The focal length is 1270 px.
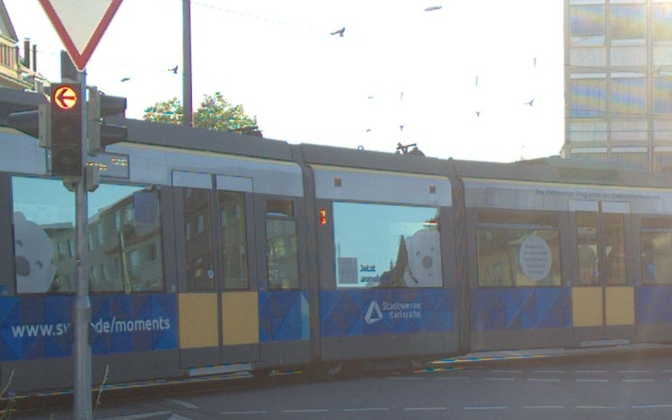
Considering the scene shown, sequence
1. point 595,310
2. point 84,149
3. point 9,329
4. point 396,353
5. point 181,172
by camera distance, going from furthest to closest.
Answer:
point 595,310
point 396,353
point 181,172
point 84,149
point 9,329

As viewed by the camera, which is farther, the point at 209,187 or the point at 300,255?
the point at 300,255

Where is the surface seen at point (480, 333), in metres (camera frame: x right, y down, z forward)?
(2.32, 1.91, 20.40)

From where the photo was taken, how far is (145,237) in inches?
611

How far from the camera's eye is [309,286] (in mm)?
18081

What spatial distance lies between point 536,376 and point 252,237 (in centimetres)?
498

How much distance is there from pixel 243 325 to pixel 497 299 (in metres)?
5.40

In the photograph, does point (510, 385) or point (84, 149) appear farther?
point (510, 385)

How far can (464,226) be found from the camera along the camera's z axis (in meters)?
20.5

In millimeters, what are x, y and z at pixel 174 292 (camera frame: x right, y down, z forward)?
(-1960, 976, 15851)

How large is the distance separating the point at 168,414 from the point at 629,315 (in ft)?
34.8

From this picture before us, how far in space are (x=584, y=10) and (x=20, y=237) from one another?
144ft

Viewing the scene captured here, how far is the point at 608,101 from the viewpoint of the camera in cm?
5445

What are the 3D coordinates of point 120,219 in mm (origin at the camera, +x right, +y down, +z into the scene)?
(-2490, 118, 15271)

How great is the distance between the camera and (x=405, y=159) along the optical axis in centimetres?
2006

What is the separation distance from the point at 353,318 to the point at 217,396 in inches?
116

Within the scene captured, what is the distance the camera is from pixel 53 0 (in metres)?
12.0

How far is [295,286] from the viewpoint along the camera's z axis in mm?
17907

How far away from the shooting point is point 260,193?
17.4 metres

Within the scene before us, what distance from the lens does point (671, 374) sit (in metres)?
18.9

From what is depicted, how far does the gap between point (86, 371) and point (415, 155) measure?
7.36 meters

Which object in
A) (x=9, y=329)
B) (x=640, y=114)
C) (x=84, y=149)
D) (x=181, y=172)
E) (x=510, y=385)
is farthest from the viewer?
(x=640, y=114)

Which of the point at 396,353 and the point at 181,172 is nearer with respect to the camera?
the point at 181,172
